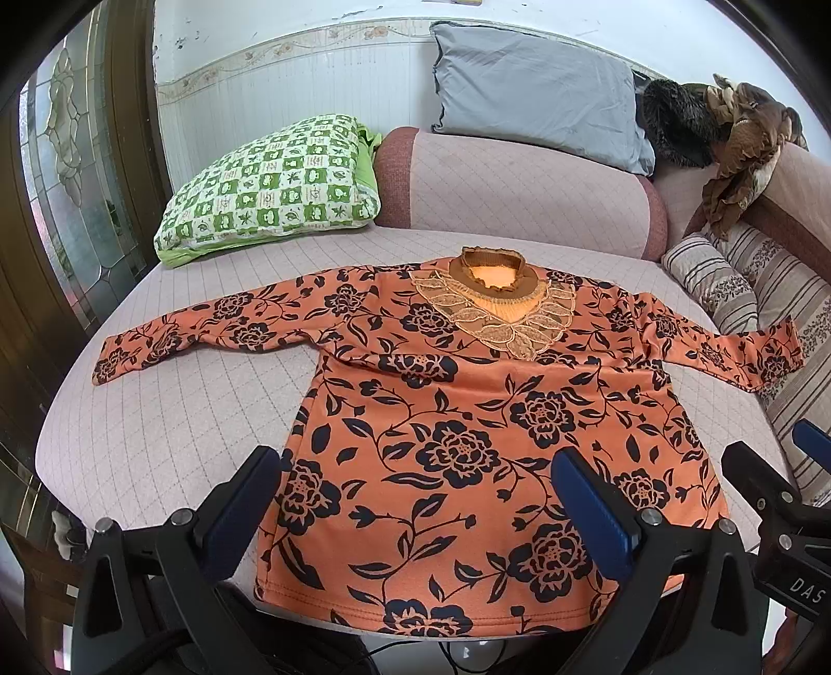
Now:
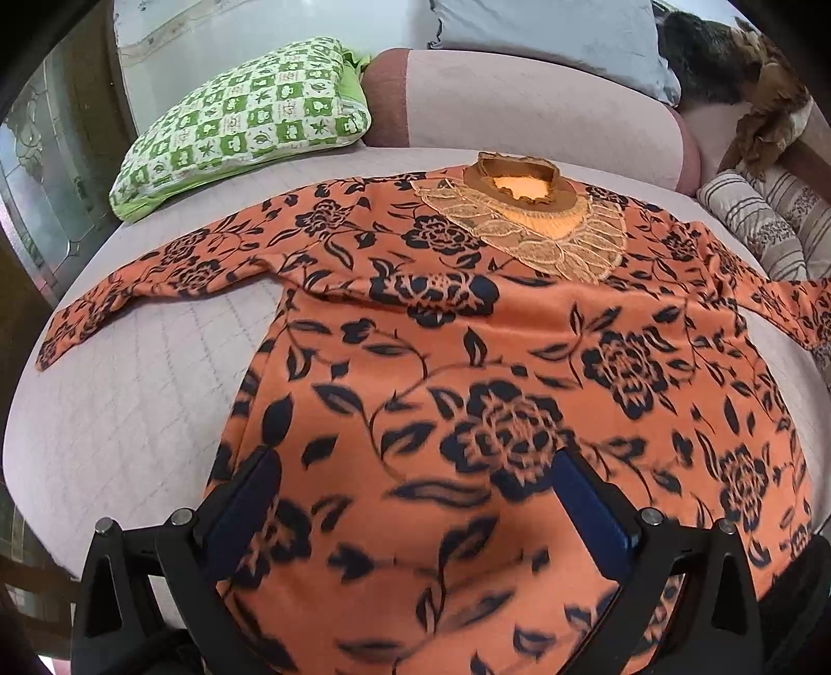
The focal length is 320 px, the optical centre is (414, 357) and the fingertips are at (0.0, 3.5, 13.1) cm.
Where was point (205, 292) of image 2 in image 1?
[261, 349]
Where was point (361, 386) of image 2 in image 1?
[372, 420]
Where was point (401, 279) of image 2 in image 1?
[398, 356]
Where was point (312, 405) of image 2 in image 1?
[343, 430]
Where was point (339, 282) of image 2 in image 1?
[359, 355]
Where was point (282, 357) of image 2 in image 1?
[323, 401]
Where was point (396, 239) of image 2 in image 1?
[396, 322]
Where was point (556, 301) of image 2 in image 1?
[496, 373]
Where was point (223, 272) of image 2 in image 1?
[274, 336]
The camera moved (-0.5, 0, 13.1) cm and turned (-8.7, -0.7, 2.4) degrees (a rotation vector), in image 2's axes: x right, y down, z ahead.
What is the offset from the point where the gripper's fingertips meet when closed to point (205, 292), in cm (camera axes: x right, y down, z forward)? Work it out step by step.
In image 1: (261, 349)
Lens distortion: too large to triangulate
Depth ~ 23.1 cm
Right of the camera ~ -18.2 cm
Down from the camera ~ -5.7 cm
From the fingertips = (right, down, depth) - fingertips = (-18.2, -5.7, 23.1) - (0.0, 3.5, 13.1) = (-18.2, -9.2, 10.0) cm
Between the fingers? no
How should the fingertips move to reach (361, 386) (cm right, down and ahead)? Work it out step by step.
In image 1: (372, 420)
Lens distortion: small
With the camera's turn undone = (372, 420) rotated by (8.7, 0.7, -2.4) degrees = (378, 372)
Parallax in x = 378 - 361 = 17 px
Pixels from centre = 378 - 414 = -36 px
Depth = (focal length * move right - pixels from centre * move ahead) / parallax = (320 * (-0.5) - (-36) * 13.1) / 17 = (-160 - (-471.6)) / 17 = 311.6 / 17 = 18.3 cm
Right of the camera = (x - centre x) * depth / focal length = (361 - 414) * 18.3 / 320 = -3.0 cm
Down from the camera = (y - centre y) * depth / focal length = (386 - 357) * 18.3 / 320 = 1.7 cm
From the fingertips = (right, down, depth) - fingertips = (-3.0, 1.7, 18.3) - (0.0, 3.5, 13.1) = (-3.0, -1.8, 5.2) cm
Between the fingers? no
